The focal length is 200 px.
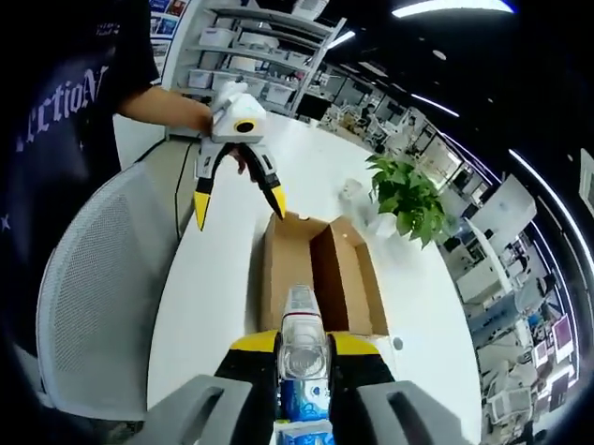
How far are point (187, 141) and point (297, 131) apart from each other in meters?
1.692

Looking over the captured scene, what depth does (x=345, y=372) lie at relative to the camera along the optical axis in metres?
0.063

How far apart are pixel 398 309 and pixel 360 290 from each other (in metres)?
0.173

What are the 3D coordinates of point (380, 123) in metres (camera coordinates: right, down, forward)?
(2.605, -3.234, 5.331)

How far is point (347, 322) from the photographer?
0.334 m

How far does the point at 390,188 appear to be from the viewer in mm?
626

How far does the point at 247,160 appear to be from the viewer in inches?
11.97

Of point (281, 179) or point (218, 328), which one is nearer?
point (218, 328)

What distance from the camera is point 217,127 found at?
0.739 feet

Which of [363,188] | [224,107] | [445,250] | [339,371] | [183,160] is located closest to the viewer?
[339,371]

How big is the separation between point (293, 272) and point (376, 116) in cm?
663.3

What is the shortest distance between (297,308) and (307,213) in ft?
1.780

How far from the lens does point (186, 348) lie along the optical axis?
26.3 centimetres

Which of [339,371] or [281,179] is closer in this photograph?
[339,371]

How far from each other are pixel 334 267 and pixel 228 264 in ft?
0.795

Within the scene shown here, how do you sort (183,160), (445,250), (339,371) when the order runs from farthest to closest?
(445,250), (183,160), (339,371)

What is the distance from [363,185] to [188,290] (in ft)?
3.241

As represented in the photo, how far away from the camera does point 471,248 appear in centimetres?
288.4

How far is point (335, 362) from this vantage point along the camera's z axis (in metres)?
0.072

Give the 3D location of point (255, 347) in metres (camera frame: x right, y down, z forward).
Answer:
(-0.021, 0.060, 0.080)

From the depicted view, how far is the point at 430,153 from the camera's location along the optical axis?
4909mm

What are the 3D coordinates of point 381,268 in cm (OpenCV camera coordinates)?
(29.1, 15.4, 62.1)
